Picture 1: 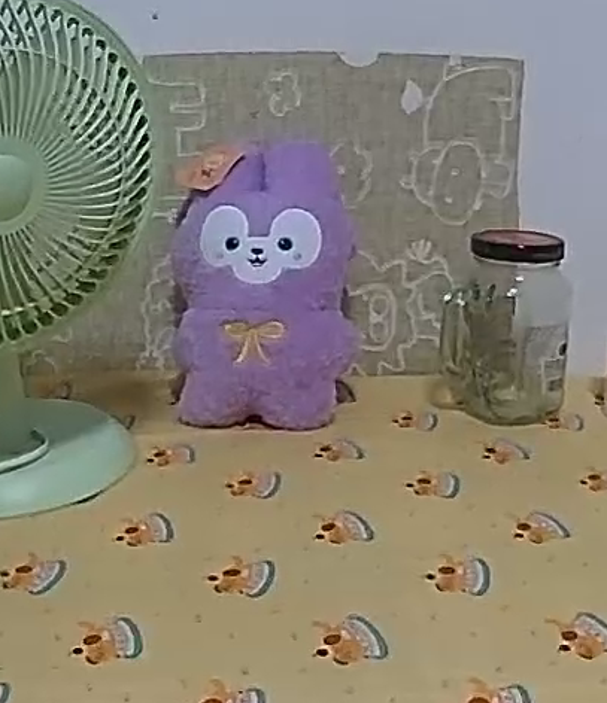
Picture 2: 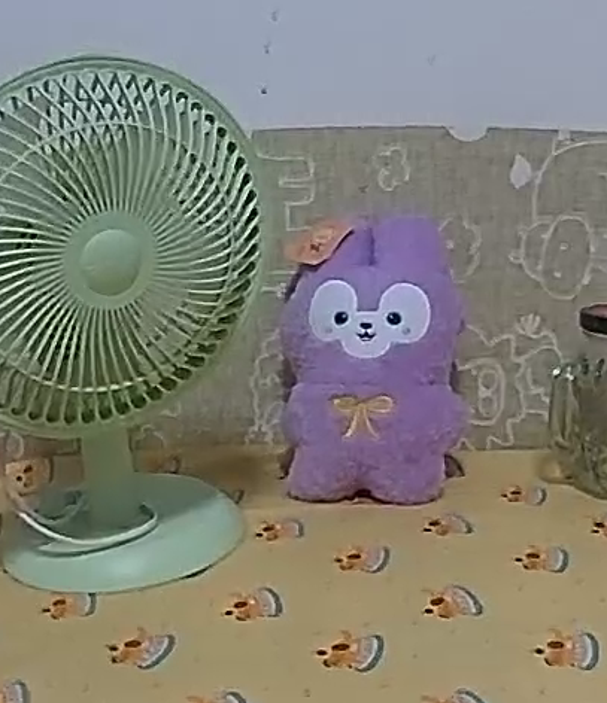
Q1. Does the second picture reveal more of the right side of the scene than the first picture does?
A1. no

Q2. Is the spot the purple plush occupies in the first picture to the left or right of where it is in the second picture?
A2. left

